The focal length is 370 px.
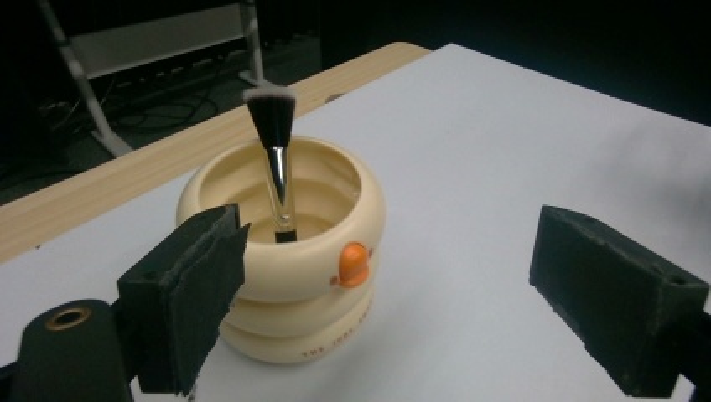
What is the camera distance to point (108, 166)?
14.58 inches

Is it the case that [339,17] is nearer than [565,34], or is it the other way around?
[565,34]

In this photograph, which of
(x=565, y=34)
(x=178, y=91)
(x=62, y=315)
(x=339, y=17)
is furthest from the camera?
(x=178, y=91)

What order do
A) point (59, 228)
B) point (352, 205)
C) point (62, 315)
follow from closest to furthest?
point (62, 315), point (352, 205), point (59, 228)

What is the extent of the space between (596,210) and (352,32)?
4.210ft

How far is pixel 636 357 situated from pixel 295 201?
0.647 feet

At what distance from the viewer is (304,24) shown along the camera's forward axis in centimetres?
240.9

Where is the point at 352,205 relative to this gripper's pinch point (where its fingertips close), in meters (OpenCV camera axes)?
(-0.011, -0.005, 0.105)

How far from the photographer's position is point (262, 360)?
0.204m

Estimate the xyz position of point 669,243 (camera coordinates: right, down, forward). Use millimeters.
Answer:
(266, 36, 306)

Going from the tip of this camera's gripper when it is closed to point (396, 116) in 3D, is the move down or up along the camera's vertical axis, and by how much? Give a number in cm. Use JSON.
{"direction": "up", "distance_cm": 10.7}

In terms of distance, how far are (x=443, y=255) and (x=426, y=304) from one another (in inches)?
1.85

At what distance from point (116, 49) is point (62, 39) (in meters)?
0.198

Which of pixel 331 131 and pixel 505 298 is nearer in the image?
pixel 505 298

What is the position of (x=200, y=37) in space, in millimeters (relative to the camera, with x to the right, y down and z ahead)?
(-698, -738, 1627)

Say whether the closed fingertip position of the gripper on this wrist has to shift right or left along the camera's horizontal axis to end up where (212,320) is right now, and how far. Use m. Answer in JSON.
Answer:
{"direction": "left", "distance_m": 0.041}

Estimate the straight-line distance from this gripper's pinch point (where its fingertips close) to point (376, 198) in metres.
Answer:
0.069

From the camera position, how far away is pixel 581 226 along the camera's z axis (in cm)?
8.2

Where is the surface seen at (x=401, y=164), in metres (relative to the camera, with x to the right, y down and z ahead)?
(0.046, -0.036, 0.362)

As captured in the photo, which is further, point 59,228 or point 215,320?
point 59,228

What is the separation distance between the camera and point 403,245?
0.943ft

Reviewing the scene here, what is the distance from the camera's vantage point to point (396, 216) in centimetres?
30.9

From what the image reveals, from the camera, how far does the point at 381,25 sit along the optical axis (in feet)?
4.081

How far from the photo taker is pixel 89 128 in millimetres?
1592

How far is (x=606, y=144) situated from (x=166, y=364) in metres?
0.479

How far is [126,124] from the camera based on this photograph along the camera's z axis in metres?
1.634

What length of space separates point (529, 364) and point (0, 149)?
5.356 ft
